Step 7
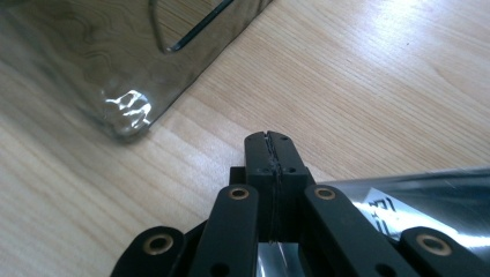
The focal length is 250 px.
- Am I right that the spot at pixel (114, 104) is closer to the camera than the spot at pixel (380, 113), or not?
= Yep.
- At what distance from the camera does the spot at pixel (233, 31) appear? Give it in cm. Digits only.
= 13.7
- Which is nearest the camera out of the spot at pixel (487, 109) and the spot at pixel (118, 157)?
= spot at pixel (118, 157)
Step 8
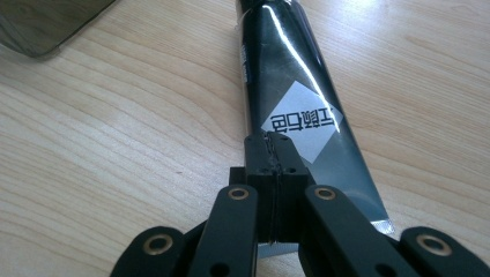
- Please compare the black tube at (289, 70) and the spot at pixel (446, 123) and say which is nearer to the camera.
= black tube at (289, 70)
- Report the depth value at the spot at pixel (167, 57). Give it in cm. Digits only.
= 15.9
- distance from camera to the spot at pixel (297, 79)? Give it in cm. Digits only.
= 12.2
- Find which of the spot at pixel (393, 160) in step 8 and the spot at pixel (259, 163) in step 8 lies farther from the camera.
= spot at pixel (393, 160) in step 8
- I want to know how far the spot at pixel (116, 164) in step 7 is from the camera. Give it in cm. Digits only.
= 11.3
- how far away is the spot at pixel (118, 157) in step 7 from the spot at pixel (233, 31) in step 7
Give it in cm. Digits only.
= 8.7
